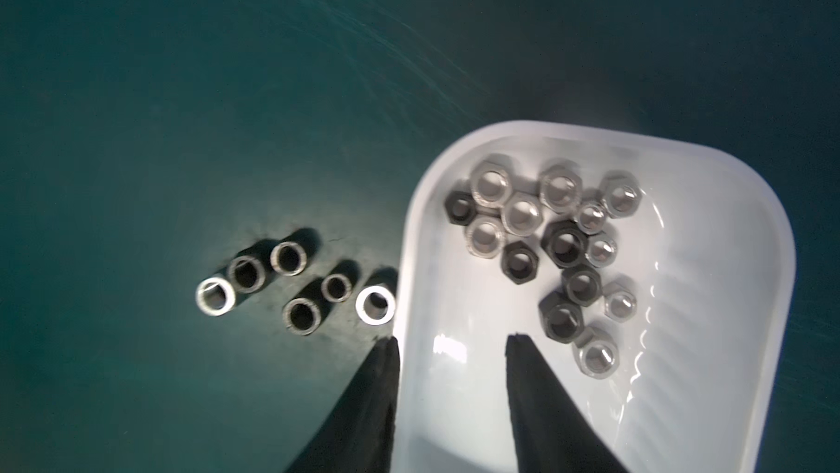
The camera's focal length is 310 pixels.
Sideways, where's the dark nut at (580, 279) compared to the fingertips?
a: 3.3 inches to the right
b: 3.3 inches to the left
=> a
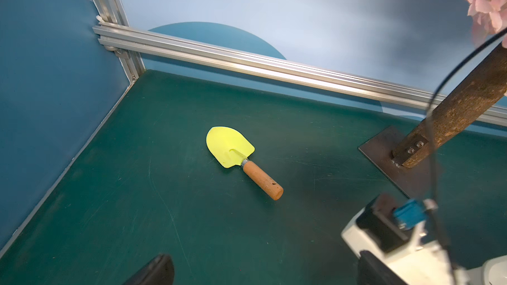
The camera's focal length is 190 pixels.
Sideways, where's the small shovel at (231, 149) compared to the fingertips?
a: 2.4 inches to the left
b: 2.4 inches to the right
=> a
